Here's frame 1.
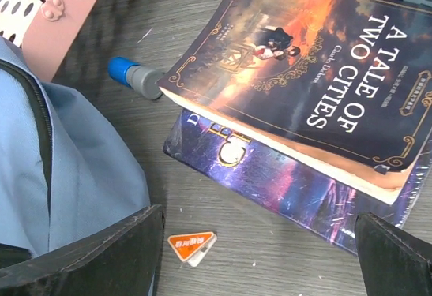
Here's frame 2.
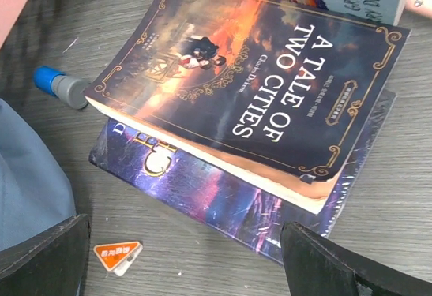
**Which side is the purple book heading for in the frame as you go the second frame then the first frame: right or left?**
Right.

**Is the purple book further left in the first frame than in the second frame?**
No.

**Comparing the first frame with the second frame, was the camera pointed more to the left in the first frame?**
Yes.

